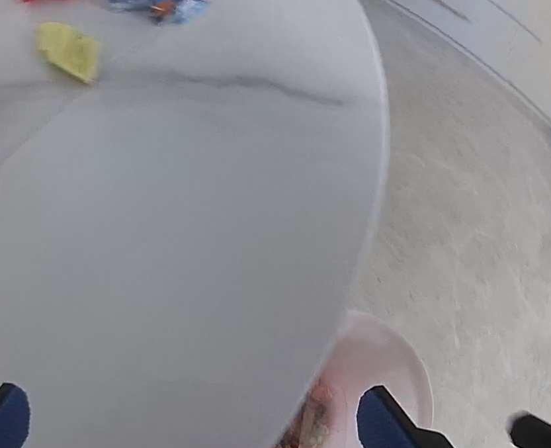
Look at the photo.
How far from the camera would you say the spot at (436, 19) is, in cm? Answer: 167 cm
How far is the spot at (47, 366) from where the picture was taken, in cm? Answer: 18 cm
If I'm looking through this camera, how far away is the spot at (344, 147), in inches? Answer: 11 in
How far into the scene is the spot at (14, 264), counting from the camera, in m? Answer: 0.20 m
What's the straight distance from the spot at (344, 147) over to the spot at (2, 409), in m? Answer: 0.26 m
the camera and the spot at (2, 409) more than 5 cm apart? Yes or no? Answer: yes
